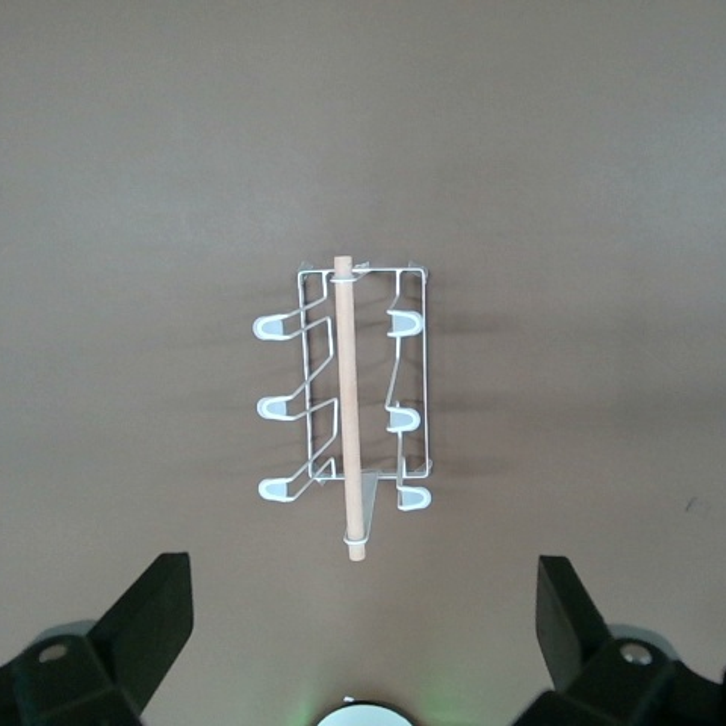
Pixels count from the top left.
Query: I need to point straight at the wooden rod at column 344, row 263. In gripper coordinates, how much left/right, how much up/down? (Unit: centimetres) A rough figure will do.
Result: left: 3 centimetres and up: 12 centimetres
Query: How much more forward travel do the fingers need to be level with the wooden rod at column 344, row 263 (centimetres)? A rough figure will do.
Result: 29 centimetres
